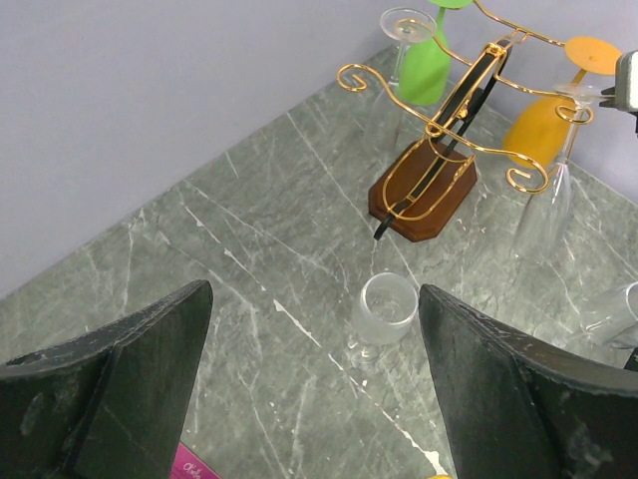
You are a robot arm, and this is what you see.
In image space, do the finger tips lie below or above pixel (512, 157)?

The finger tips appear below pixel (512, 157) in the picture.

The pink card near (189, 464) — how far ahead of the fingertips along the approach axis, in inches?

It's 0.6 inches.

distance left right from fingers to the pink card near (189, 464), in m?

From here, 0.159 metres left.

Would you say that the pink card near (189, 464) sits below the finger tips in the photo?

Yes.

